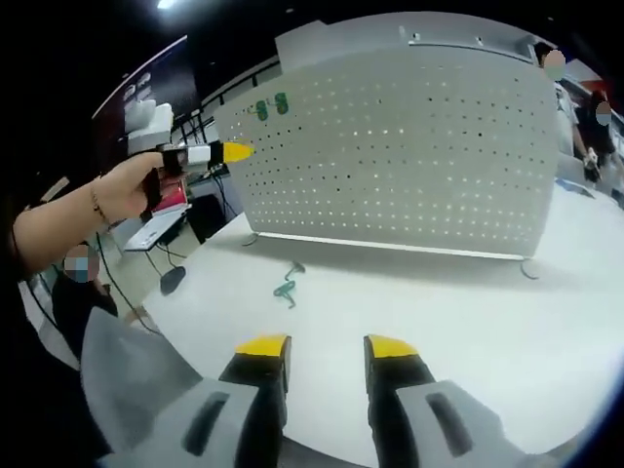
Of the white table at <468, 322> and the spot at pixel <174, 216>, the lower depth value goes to the white table at <468, 322>.
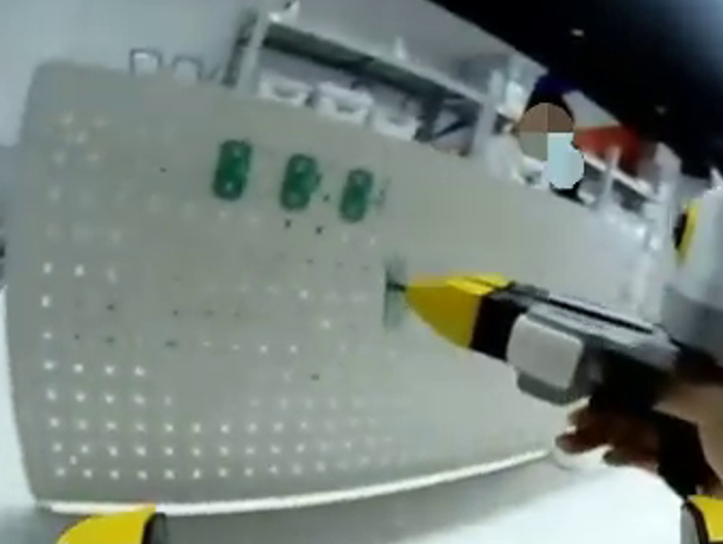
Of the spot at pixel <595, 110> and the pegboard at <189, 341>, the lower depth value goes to the pegboard at <189, 341>.
